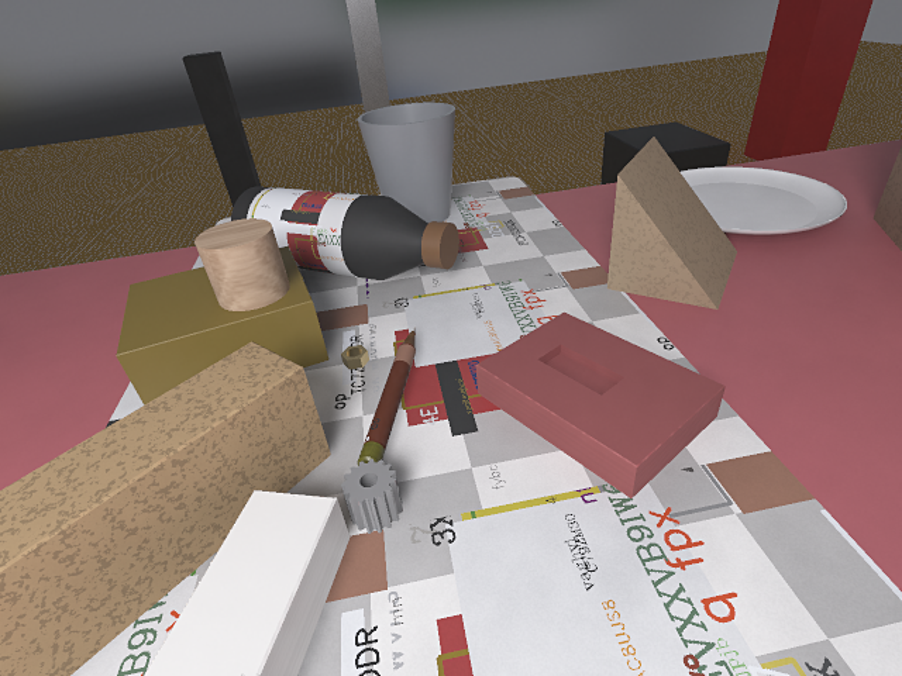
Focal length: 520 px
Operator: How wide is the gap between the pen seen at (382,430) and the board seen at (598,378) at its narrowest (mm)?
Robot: About 37mm
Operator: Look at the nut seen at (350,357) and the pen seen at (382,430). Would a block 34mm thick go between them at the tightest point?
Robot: Nope
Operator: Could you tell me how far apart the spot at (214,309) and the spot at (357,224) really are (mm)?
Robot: About 104mm
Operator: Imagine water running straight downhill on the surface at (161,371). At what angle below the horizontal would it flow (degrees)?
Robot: About 90°
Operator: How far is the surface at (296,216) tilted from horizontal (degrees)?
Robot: About 45°
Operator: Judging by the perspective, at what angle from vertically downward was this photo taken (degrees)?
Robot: About 55°
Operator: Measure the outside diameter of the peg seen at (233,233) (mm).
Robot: About 38mm
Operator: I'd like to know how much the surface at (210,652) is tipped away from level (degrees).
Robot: About 0°
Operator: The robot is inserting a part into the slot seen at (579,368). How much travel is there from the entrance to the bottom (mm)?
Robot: About 6mm
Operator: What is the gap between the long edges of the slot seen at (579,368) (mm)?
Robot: About 17mm
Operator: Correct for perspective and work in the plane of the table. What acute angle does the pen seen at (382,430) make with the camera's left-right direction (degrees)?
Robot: About 82°
